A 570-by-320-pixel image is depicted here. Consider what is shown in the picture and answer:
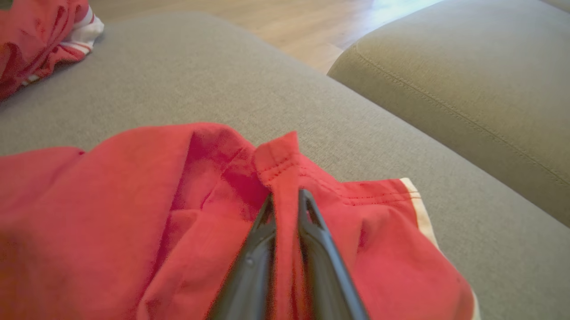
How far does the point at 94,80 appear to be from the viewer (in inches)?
9.44

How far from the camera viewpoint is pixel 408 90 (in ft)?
1.257

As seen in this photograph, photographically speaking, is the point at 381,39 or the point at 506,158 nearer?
the point at 506,158

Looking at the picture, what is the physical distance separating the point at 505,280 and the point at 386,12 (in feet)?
6.356

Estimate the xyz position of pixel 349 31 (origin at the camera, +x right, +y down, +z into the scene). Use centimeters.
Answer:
(38.5, -76.0, 129.9)

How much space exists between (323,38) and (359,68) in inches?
36.64

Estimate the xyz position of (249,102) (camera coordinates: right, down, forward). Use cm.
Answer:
(-4.0, -6.3, 24.8)

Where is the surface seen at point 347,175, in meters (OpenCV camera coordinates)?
(0.057, 0.015, 0.201)

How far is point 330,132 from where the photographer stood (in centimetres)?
23.5

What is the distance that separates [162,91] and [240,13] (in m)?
1.307

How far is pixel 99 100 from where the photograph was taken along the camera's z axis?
0.719 feet

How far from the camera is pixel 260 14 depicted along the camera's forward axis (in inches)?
50.91

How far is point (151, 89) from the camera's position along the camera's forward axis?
0.790 feet

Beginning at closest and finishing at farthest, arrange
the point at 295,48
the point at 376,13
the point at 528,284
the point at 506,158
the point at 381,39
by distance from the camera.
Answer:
the point at 528,284
the point at 506,158
the point at 381,39
the point at 295,48
the point at 376,13

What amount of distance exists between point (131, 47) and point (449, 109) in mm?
486

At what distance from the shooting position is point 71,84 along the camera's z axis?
0.231 meters

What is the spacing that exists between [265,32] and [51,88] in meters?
1.115

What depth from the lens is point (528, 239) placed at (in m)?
0.180

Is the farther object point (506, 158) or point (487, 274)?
point (506, 158)

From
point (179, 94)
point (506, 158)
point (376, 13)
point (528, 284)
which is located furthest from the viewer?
point (376, 13)

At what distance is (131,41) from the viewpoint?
0.307 m

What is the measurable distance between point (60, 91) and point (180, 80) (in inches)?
4.79

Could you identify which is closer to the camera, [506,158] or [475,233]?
[475,233]
